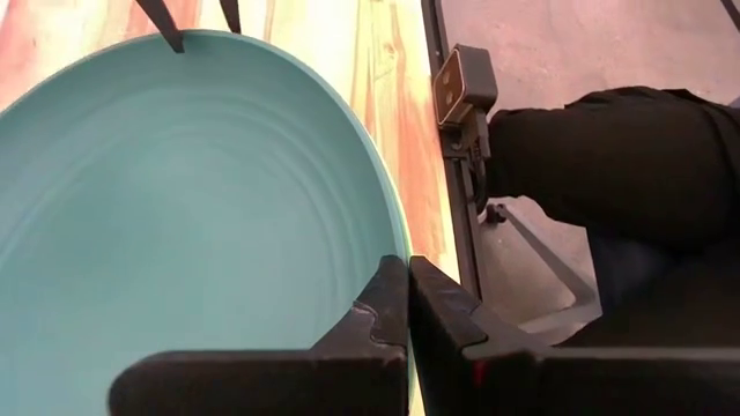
- Let me know the depth of the teal plate near column 197, row 220.
- roughly 170mm
- Give me the depth of the point at column 501, row 261.
- roughly 1135mm
- Report the depth value at the point at column 496, row 187.
- roughly 681mm
